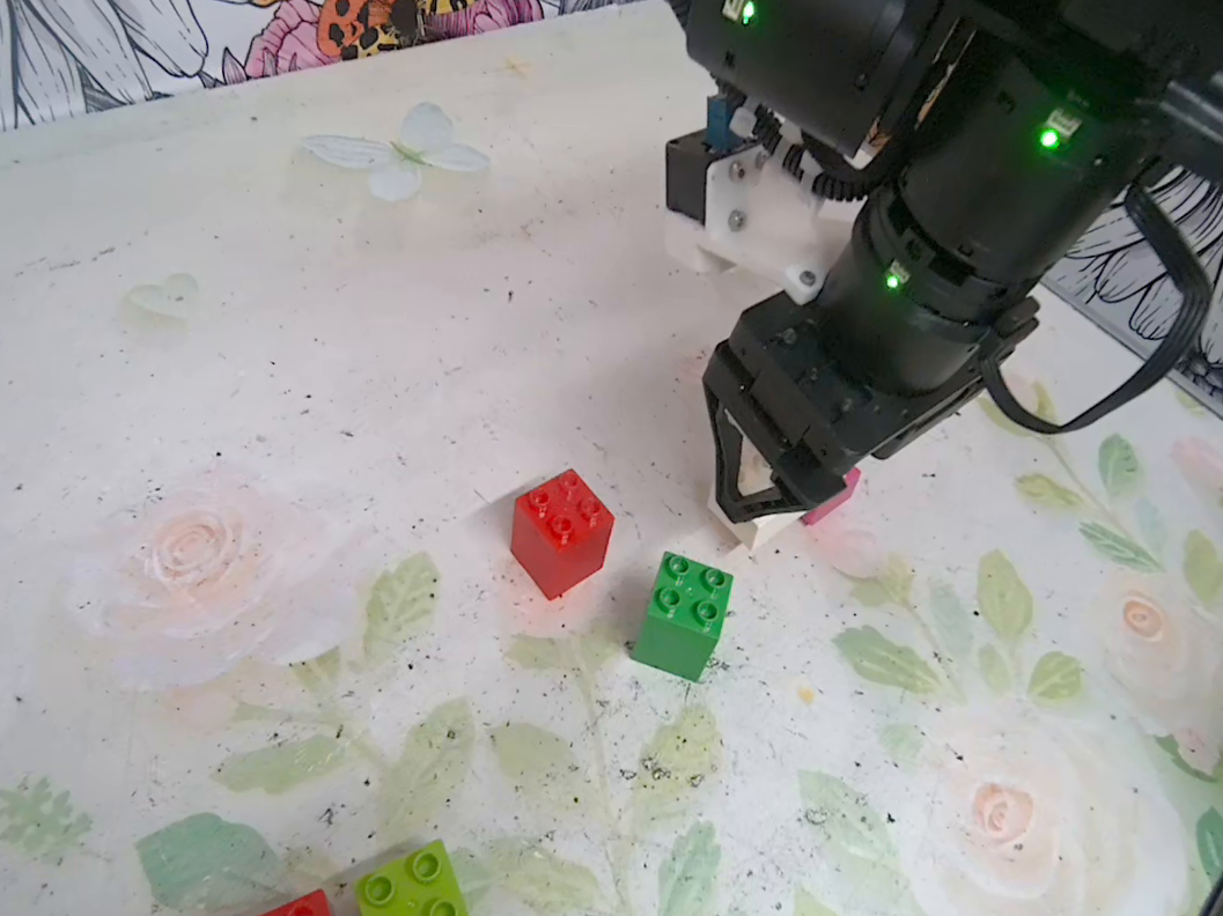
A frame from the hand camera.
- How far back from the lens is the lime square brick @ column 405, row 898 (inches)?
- 10.1 inches
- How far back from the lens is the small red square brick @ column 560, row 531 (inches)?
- 12.7 inches
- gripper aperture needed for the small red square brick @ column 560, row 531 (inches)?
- 1.7 inches
